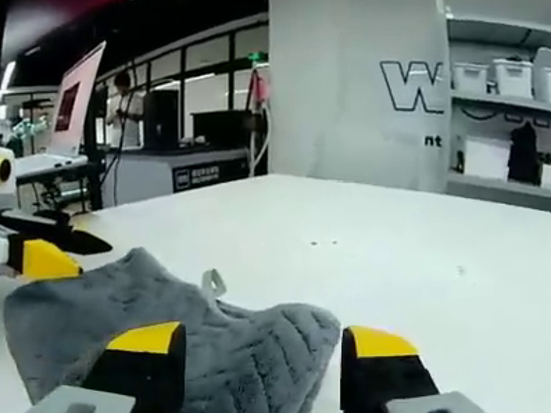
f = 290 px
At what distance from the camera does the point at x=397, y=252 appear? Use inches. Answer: 16.5 in
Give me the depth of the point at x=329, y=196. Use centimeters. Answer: 76.4 cm
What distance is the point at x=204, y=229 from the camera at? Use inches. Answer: 18.3 in
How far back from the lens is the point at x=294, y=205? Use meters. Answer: 0.645 m
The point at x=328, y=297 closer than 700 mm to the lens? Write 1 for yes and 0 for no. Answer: 1
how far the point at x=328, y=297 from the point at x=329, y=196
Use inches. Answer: 19.3 in
